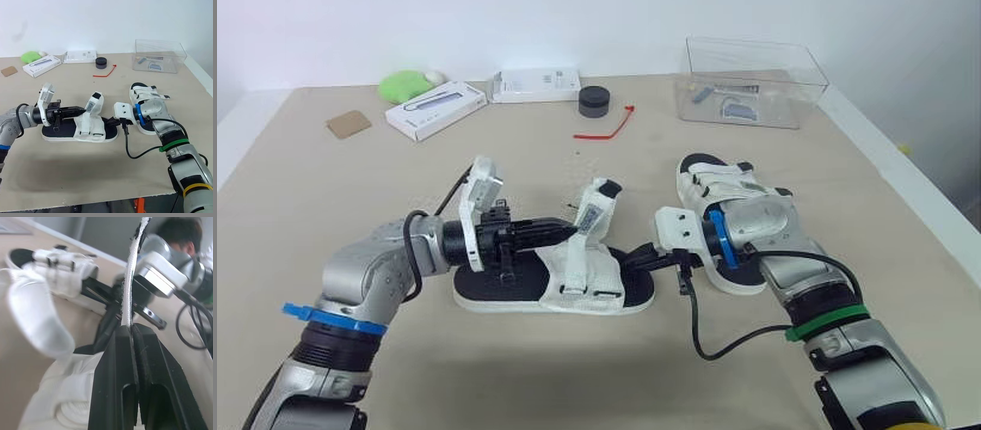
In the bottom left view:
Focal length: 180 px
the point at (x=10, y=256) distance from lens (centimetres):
32.2
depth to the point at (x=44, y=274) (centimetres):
30.7
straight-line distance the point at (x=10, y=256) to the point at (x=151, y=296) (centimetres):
26.8
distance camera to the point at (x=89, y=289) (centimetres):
24.5
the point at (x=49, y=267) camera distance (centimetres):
30.3
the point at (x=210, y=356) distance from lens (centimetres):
35.8
